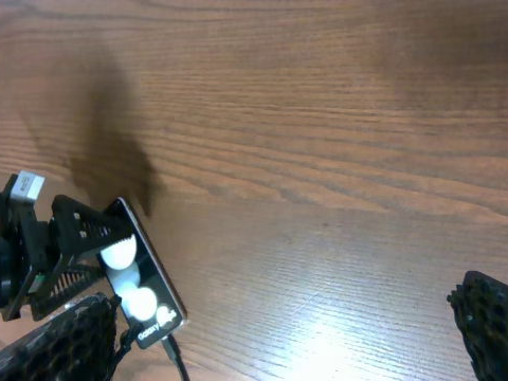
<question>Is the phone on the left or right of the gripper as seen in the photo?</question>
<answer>left</answer>
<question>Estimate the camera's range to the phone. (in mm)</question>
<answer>382</answer>
